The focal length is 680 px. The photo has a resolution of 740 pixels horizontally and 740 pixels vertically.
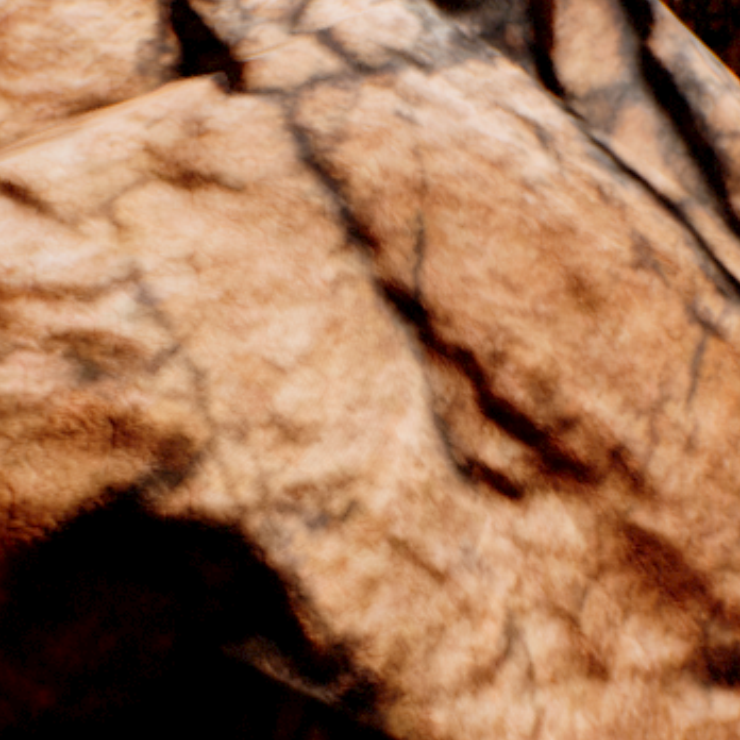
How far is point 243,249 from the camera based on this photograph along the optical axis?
3.16 meters

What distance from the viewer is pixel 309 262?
331cm

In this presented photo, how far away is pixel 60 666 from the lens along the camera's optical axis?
219 centimetres

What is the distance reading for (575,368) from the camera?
4021mm

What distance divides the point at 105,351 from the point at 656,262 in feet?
11.8

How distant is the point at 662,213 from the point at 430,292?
91.3 inches

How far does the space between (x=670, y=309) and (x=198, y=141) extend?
120 inches

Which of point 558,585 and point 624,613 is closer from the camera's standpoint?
point 558,585

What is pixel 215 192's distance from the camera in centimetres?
336

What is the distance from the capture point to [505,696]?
2.85 metres

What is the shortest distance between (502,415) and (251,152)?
188 centimetres

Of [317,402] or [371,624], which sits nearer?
[371,624]

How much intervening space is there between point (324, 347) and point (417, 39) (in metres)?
2.82

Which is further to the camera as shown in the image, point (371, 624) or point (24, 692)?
point (371, 624)

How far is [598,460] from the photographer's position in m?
3.86

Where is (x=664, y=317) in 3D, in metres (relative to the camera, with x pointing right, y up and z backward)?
(1.84, 0.29, -4.52)

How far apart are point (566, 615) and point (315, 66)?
11.2ft

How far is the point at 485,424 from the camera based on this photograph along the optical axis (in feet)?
11.6

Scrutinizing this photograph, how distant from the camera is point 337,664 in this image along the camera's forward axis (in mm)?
2459

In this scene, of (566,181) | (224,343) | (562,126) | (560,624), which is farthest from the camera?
(562,126)

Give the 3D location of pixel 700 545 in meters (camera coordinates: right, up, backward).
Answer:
(1.90, -1.03, -3.96)

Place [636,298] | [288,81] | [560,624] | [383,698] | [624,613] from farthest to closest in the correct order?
[636,298]
[288,81]
[624,613]
[560,624]
[383,698]

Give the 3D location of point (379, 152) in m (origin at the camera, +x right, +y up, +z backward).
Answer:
(0.04, 1.18, -3.98)
